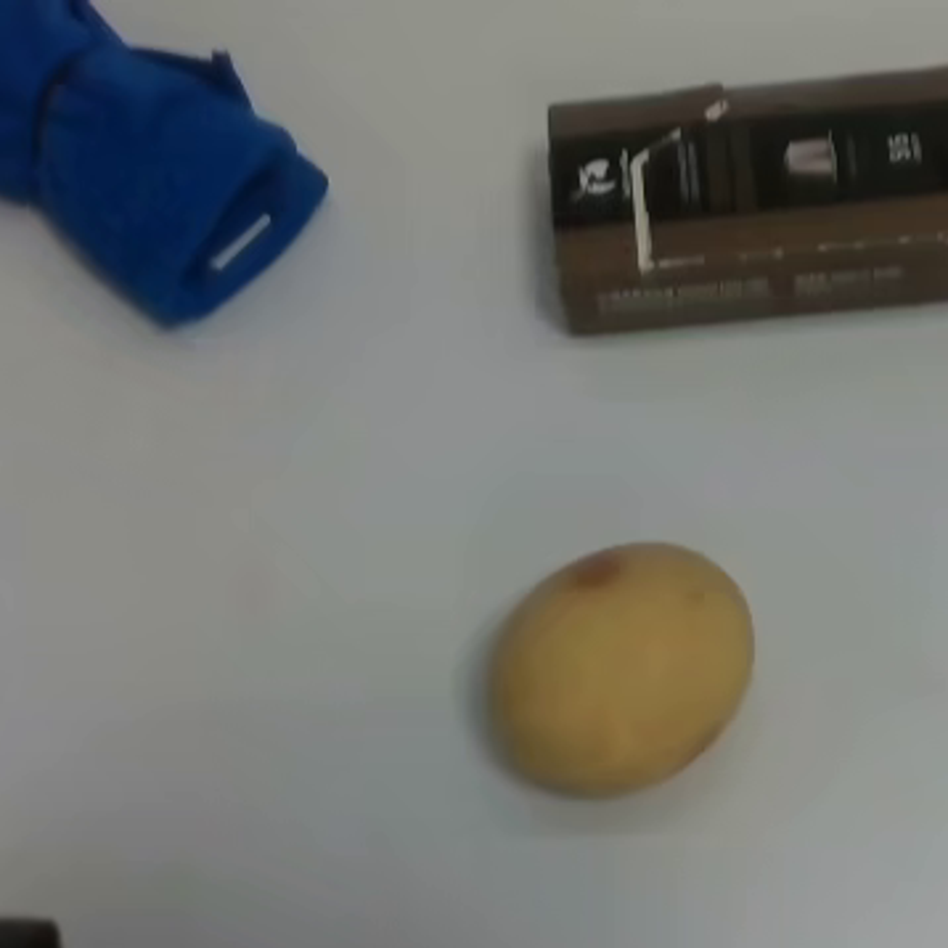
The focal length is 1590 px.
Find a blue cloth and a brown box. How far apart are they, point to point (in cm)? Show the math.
Blue cloth: pixel (96, 120), depth ≈ 48.5 cm
Brown box: pixel (798, 191), depth ≈ 47.4 cm
Gap in the image plane ≈ 21.2 cm
Depth gap = 48.5 − 47.4 = 1.1 cm
Distance = √(gap in the image plane² + depth gap²) = √(21.2² + 1.1²) = 21.2 cm
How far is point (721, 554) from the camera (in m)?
0.469
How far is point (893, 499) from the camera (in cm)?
47.4
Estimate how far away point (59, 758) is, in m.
0.455
